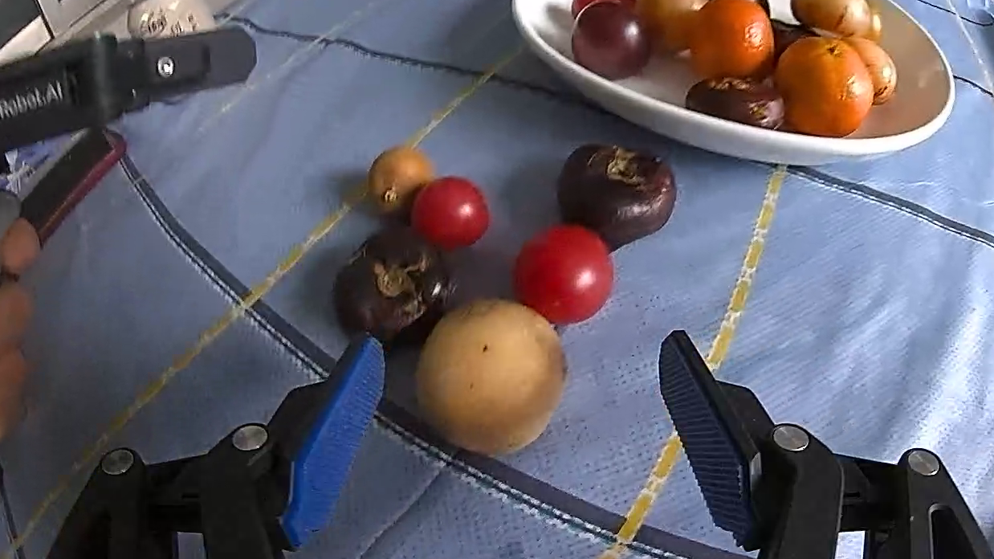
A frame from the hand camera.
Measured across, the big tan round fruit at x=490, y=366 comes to 40 mm.
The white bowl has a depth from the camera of 234 mm.
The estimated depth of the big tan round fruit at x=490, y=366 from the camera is 122 mm.
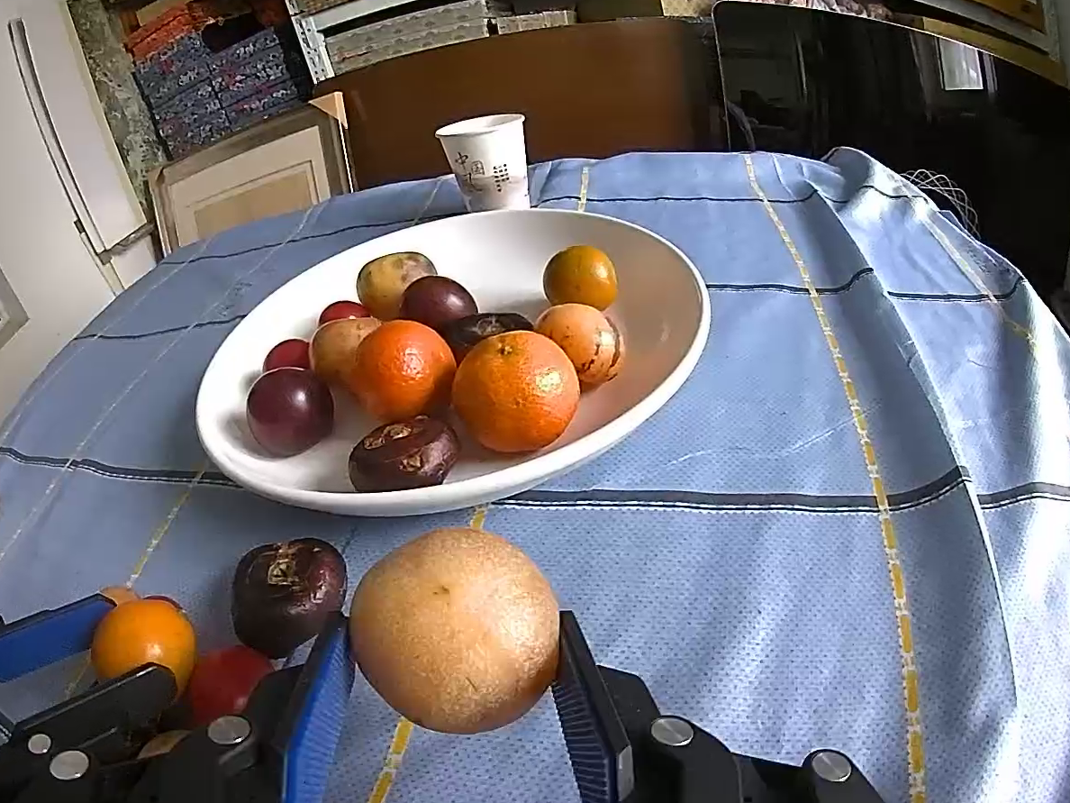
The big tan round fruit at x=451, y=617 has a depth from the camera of 105 mm.
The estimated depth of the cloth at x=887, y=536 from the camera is 155 mm.
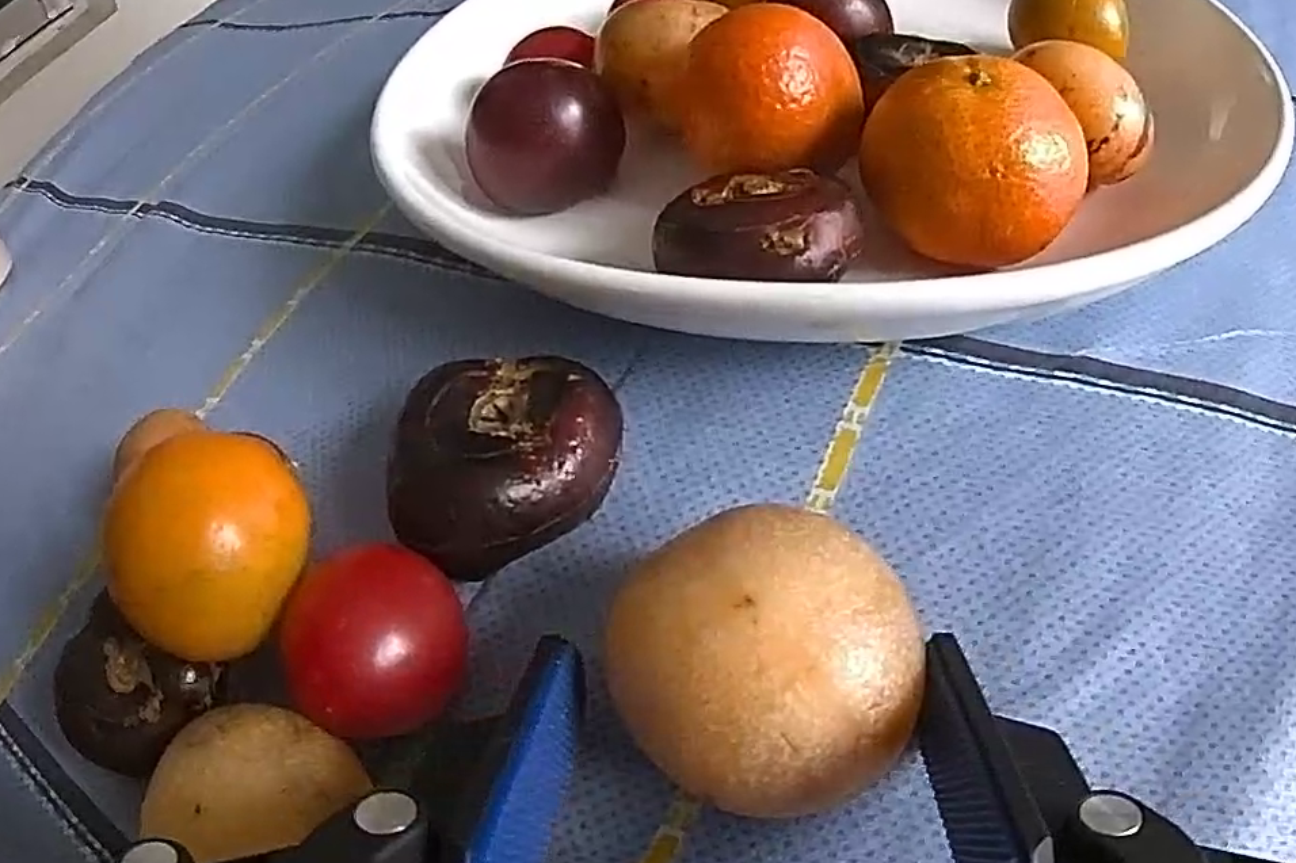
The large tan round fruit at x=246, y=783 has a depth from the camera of 96 mm.
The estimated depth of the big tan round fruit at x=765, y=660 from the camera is 104 mm.
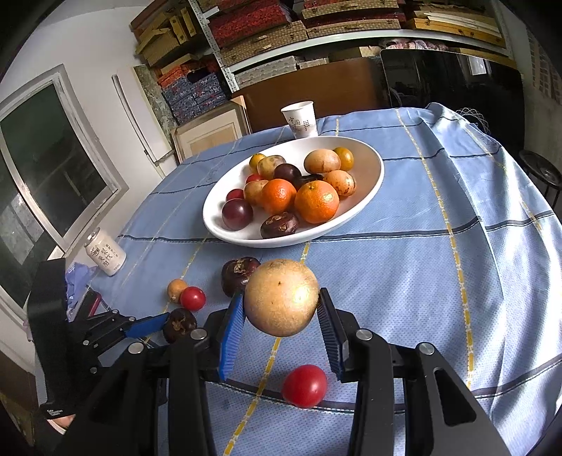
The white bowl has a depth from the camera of 261 mm.
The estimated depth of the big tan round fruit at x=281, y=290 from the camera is 106 mm.
